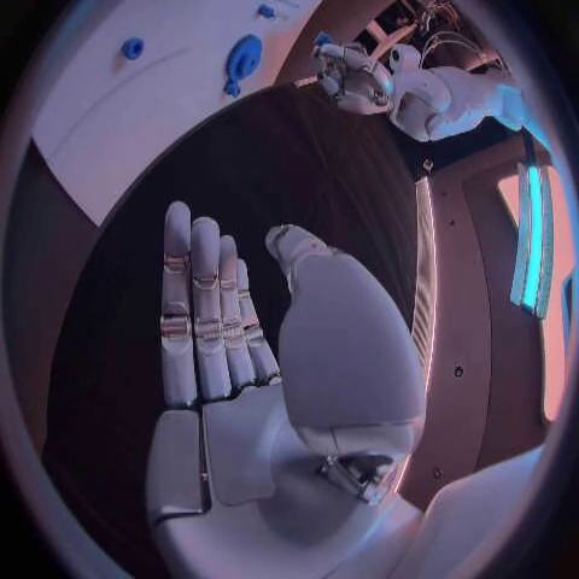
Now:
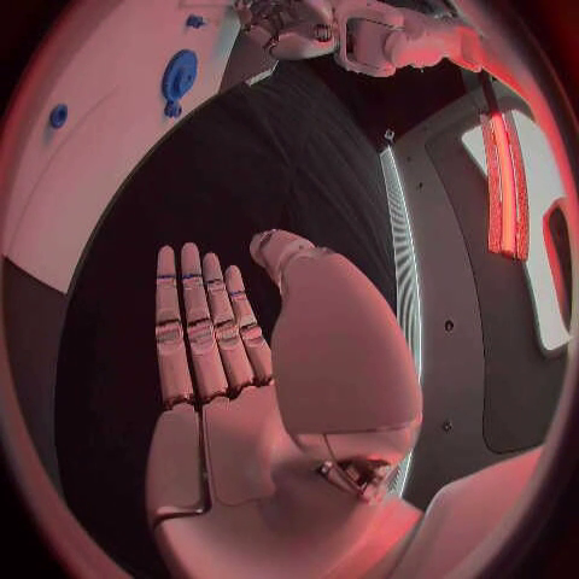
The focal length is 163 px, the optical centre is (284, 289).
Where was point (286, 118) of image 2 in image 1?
[329, 126]
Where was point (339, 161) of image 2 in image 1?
[375, 179]
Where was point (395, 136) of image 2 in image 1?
[433, 168]
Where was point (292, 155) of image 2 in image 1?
[331, 162]
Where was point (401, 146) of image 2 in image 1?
[438, 179]
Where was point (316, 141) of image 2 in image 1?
[355, 155]
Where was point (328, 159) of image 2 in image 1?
[365, 176]
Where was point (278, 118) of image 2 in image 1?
[321, 124]
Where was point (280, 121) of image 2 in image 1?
[323, 127]
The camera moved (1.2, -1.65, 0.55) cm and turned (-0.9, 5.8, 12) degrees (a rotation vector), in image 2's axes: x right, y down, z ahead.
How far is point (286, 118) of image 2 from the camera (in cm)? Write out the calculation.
Match in image 1: (329, 126)
Lens distortion: too large to triangulate
Estimated depth ≈ 89.1 cm
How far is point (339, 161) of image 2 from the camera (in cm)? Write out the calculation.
Match in image 1: (375, 179)
Lens distortion: too large to triangulate
Estimated depth ≈ 118.7 cm
